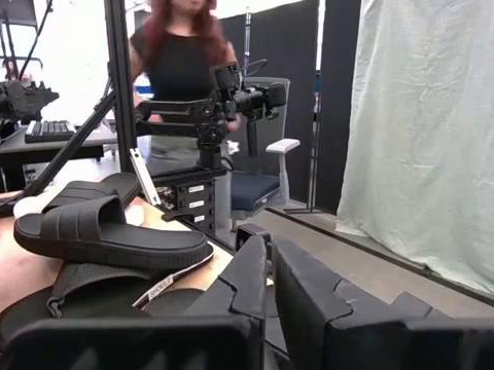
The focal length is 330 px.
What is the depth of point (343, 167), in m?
2.618
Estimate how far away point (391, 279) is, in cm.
195.4
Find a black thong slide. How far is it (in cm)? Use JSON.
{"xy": [81, 232], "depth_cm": 37.3}
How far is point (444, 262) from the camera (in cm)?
199.9
